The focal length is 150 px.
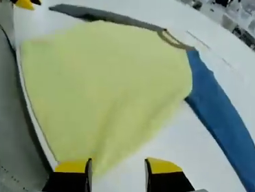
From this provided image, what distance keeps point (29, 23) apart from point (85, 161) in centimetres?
51.1

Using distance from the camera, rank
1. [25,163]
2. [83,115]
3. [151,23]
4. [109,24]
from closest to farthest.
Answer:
[25,163]
[83,115]
[109,24]
[151,23]

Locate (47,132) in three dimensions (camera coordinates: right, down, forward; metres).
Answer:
(-0.111, 0.051, 0.178)

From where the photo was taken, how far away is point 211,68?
0.367m

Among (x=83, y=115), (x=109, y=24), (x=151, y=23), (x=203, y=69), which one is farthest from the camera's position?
(x=151, y=23)

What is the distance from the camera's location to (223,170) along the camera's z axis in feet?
0.596

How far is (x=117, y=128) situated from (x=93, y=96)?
2.72 inches

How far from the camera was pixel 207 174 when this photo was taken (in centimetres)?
17.6

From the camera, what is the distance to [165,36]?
41.8 centimetres

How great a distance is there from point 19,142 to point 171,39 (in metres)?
0.458

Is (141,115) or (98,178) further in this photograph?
(141,115)

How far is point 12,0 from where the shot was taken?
0.205 metres

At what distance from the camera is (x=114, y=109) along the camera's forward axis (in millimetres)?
222

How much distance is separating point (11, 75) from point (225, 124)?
0.455m

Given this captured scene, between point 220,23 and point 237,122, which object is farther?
point 220,23

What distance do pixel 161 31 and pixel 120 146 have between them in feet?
1.316

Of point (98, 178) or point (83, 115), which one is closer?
point (98, 178)

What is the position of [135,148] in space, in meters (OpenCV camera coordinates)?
(0.012, 0.071, 0.188)

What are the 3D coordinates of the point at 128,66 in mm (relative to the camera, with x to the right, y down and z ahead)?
(2, -59, 294)

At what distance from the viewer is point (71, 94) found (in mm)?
226

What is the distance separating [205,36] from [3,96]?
717mm

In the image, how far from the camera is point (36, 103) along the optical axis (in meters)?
0.202

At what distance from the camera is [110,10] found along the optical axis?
510 millimetres
